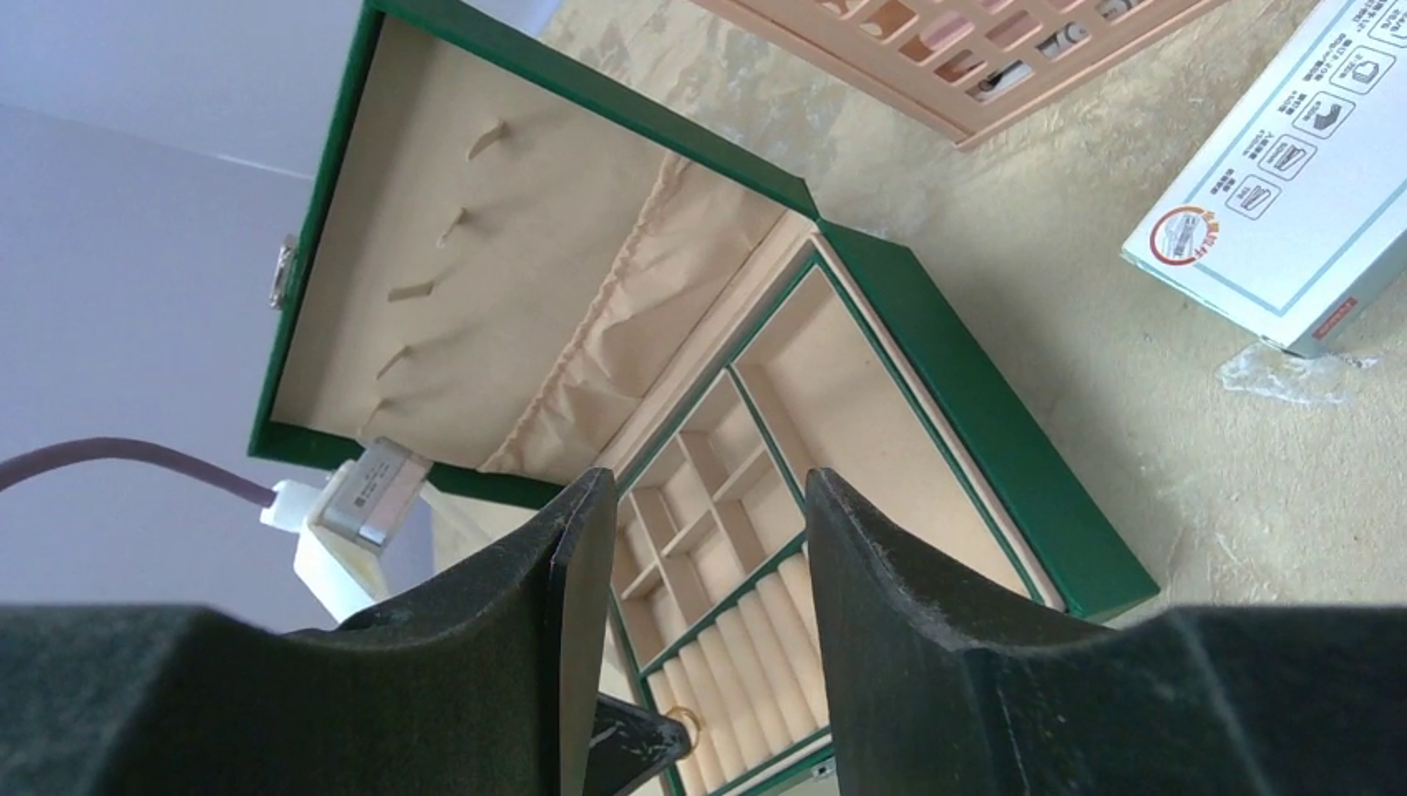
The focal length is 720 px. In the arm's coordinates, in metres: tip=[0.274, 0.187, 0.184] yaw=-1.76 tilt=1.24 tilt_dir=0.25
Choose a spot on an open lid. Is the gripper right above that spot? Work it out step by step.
Open lid: at (483, 249)
Spot straight below the gripper: (1028, 489)
Gap right in the image ≈ -0.162 m
Gap up in the image ≈ 0.099 m
Image right, in the arm's axes = (cos(yaw), sin(yaw)) = (cos(-1.76), sin(-1.76)) = (-0.188, -0.982)
Image up, in the arm's axes = (-sin(yaw), cos(yaw)) = (0.982, -0.188)
Move = gap right * image right + gap up * image up = -0.162 * (-0.188, -0.982) + 0.099 * (0.982, -0.188) = (0.128, 0.140) m
Goal = tip + move = (0.274, 0.187) + (0.128, 0.140) = (0.402, 0.327) m
Distance to move = sqrt(0.128^2 + 0.140^2) = 0.190 m
Lined up (within 0.02 m)? 0.190 >= 0.02, so no
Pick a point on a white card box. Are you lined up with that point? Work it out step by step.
White card box: at (1311, 166)
Spot straight below the gripper: (1028, 489)
Gap right in the image ≈ 0.077 m
Gap up in the image ≈ 0.083 m
Image right, in the arm's axes = (cos(yaw), sin(yaw)) = (cos(-1.76), sin(-1.76)) = (-0.188, -0.982)
Image up, in the arm's axes = (-sin(yaw), cos(yaw)) = (0.982, -0.188)
Move = gap right * image right + gap up * image up = 0.077 * (-0.188, -0.982) + 0.083 * (0.982, -0.188) = (0.067, -0.091) m
Goal = tip + move = (0.274, 0.187) + (0.067, -0.091) = (0.341, 0.096) m
Distance to move = sqrt(0.067^2 + (-0.091)^2) = 0.113 m
Lined up (within 0.02 m)? 0.113 >= 0.02, so no
